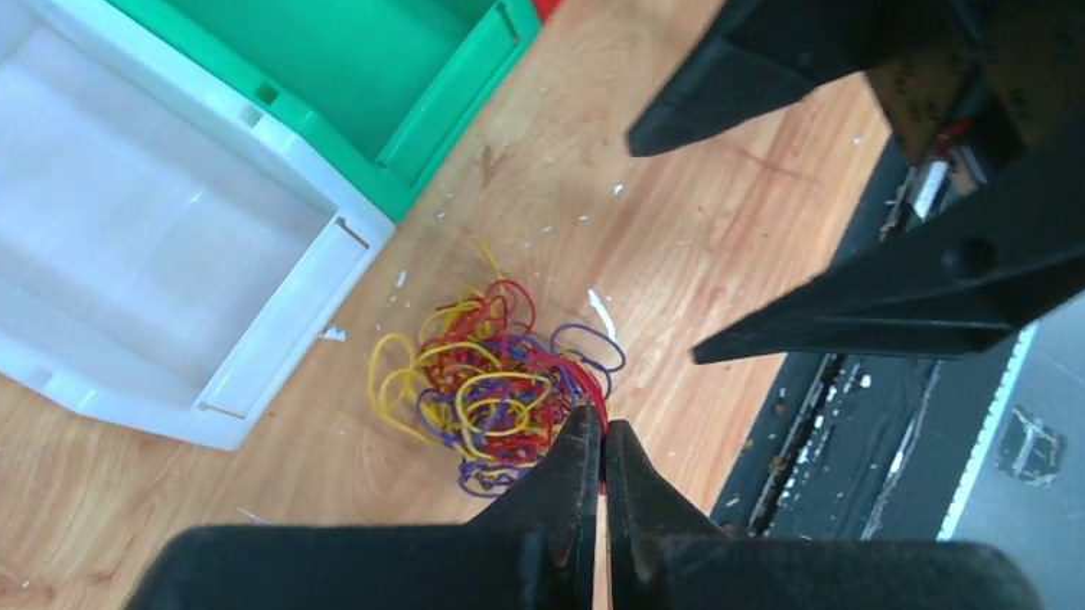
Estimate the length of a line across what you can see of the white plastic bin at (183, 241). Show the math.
Actual size ≈ 12.0 cm
Edges: (7, 375), (213, 78)
Apparent size = √((213 - 7)² + (375 - 78)²) = 361 px
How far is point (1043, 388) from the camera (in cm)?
43.3
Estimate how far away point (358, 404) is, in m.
0.305
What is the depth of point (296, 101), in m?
0.225
